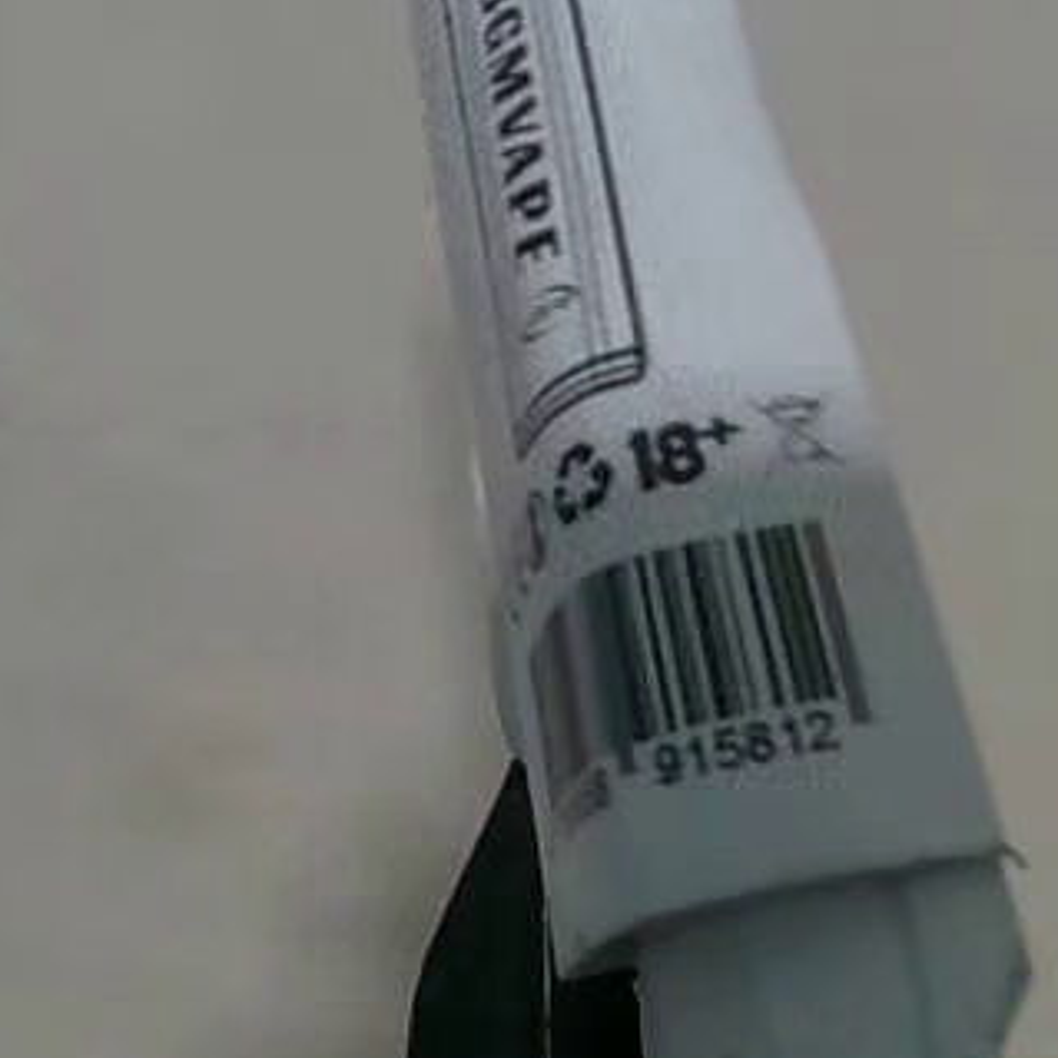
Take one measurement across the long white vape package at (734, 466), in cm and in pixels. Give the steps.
Actual span ≈ 2.3 cm
Edges: (485, 519), (881, 435)
Apparent span = √((881 - 485)² + (519 - 435)²) = 405 px
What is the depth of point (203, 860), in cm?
23.8
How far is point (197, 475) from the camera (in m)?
0.276
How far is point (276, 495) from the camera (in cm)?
27.3
